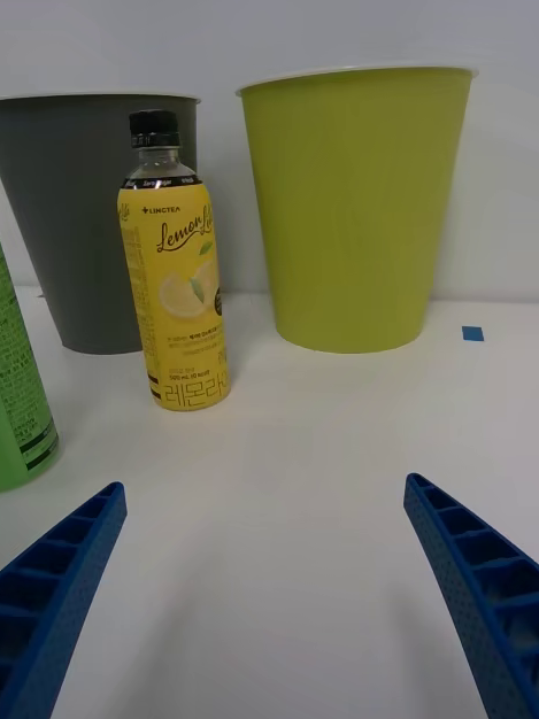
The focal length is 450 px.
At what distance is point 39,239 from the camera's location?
15.99 inches

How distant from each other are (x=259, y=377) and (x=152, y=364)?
0.098 m

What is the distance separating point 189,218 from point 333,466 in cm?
18.2

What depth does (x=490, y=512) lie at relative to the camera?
0.790ft

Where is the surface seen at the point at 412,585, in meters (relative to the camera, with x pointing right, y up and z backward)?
(0.065, -0.103, -0.204)

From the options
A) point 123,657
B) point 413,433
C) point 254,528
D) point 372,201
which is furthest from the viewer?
point 372,201

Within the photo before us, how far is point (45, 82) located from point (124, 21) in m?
0.132

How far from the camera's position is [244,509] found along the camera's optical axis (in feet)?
0.826

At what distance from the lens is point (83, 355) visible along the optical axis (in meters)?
0.456

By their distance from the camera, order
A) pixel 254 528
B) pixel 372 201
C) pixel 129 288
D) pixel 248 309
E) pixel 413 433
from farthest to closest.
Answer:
pixel 248 309
pixel 129 288
pixel 372 201
pixel 413 433
pixel 254 528

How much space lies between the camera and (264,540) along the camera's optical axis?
9.13 inches

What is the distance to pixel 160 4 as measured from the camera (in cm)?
48.2

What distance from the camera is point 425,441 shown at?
0.983 feet

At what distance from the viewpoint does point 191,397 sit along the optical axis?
1.120 feet

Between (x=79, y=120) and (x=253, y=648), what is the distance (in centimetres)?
37.3

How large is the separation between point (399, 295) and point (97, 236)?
0.898 feet

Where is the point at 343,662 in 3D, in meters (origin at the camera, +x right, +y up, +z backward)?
(0.029, -0.119, -0.175)

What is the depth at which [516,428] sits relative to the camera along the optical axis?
0.308 m

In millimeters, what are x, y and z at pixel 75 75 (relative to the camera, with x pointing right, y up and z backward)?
(-235, 344, -538)

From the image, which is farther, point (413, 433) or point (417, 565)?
point (413, 433)

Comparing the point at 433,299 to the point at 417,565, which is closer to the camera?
the point at 417,565

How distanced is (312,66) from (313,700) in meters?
0.537
